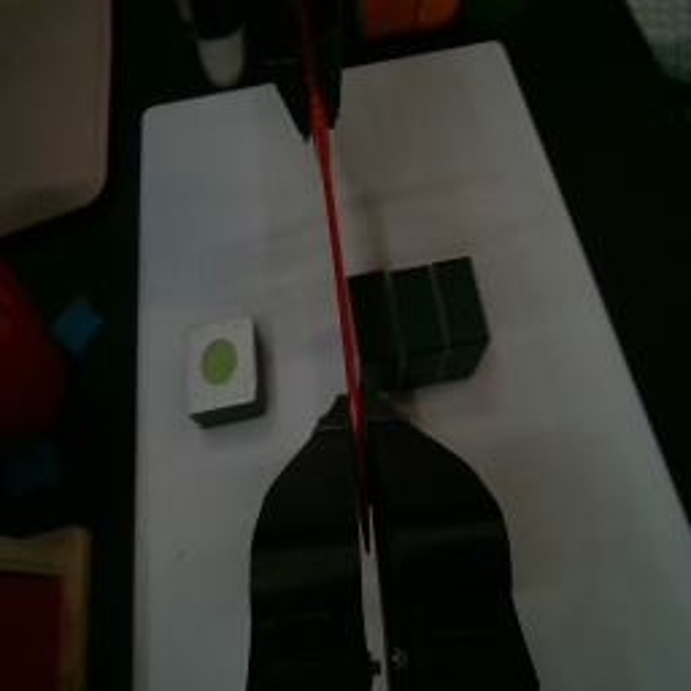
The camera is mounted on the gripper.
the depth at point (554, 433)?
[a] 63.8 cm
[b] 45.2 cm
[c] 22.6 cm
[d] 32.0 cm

c

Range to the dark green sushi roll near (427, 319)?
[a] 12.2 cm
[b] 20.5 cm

b

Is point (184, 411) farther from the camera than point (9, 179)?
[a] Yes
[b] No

b

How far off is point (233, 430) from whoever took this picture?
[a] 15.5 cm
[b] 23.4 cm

b

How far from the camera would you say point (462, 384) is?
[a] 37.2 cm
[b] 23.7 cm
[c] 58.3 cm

b

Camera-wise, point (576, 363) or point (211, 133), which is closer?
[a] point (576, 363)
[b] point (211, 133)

a

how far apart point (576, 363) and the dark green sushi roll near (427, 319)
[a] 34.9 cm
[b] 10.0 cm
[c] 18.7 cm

b

